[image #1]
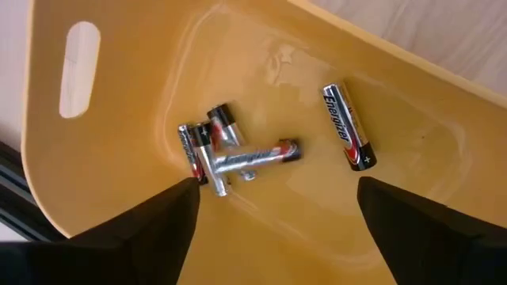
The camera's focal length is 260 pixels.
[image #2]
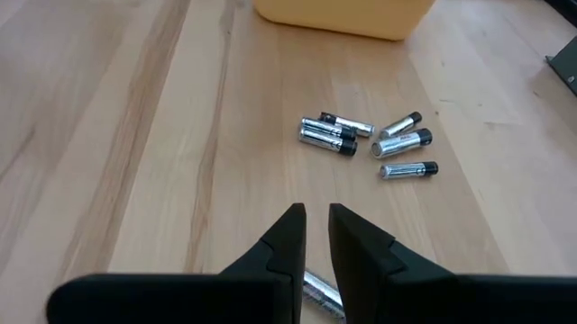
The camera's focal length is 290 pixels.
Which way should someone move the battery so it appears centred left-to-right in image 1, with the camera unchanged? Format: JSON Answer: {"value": "left"}
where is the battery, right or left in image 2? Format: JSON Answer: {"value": "right"}
